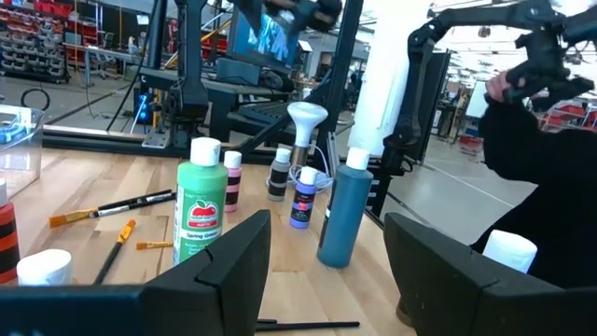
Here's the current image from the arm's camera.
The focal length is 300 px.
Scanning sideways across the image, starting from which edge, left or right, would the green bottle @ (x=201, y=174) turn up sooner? left
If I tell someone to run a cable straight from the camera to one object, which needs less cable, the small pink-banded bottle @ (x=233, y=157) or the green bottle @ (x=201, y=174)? the green bottle
